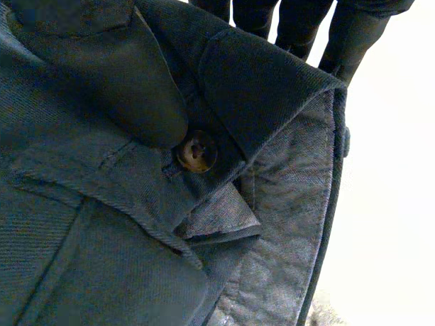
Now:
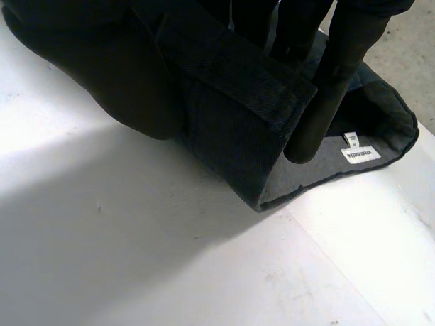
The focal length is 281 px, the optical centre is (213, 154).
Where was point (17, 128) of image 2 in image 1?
out of view
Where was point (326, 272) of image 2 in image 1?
out of view
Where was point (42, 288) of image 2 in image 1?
out of view
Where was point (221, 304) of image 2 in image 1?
out of view
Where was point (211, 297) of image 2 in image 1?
out of view
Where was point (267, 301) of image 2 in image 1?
out of view
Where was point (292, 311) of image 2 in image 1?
out of view
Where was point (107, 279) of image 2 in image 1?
out of view
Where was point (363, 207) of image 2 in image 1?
out of view
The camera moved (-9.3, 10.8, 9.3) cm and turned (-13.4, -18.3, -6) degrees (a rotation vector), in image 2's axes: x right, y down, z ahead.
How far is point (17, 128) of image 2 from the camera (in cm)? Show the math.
Same point in image 1: out of view, so can't triangulate
Estimated depth ≈ 12.4 cm
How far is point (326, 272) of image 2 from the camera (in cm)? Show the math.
Same point in image 1: out of view, so can't triangulate
Estimated depth ≈ 16.7 cm
